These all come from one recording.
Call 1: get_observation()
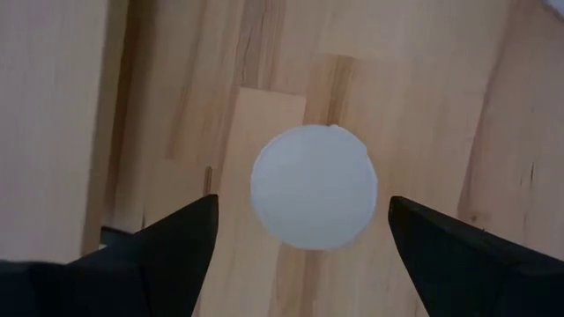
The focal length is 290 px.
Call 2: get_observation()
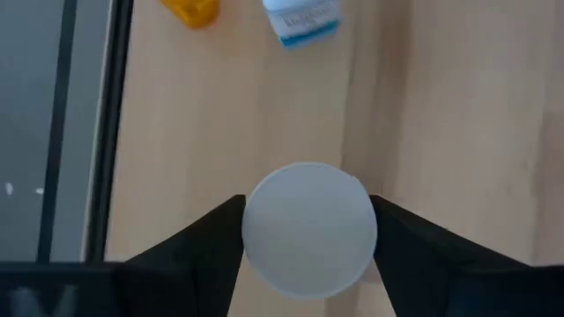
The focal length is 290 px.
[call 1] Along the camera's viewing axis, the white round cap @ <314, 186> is 4 inches out.
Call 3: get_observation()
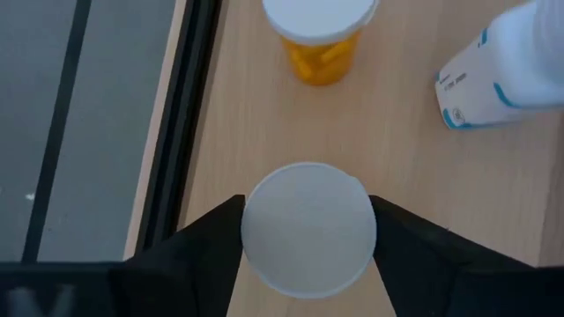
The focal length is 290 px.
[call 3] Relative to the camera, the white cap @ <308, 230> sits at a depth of 3 inches.
